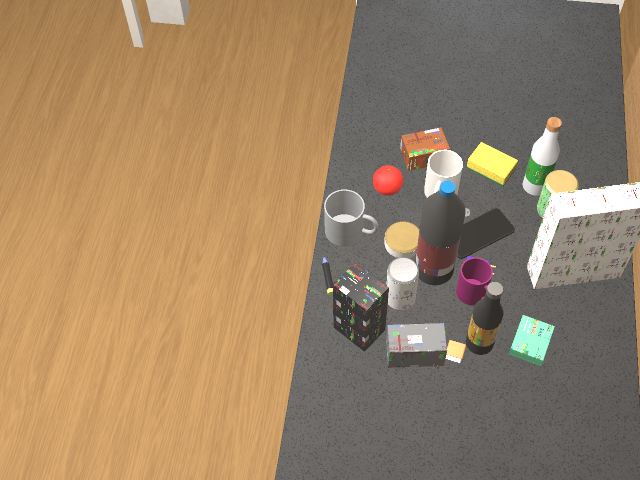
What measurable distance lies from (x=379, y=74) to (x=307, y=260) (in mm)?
860

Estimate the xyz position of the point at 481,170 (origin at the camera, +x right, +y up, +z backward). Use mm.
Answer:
(386, 166, -2152)

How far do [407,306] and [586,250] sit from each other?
1.294ft

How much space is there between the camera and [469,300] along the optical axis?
1960 mm

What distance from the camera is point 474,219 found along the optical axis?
2090mm

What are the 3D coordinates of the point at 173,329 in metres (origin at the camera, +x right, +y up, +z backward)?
(-0.471, -0.287, -2.892)

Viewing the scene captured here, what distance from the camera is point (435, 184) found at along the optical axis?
206.9cm

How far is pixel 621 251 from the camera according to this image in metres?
1.91

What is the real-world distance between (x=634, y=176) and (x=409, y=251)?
2.839 ft

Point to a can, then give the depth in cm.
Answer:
(402, 239), 203.2 cm

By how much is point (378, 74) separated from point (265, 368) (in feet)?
3.30

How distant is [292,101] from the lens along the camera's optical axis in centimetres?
340.9

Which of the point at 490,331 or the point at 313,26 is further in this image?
the point at 313,26

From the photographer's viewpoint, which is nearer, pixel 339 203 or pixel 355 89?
pixel 339 203

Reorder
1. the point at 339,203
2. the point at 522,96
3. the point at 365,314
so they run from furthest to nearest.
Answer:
1. the point at 522,96
2. the point at 339,203
3. the point at 365,314

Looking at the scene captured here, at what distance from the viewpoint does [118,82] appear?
3.48m

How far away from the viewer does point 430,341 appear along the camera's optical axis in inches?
72.77

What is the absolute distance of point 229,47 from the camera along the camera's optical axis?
11.709 ft
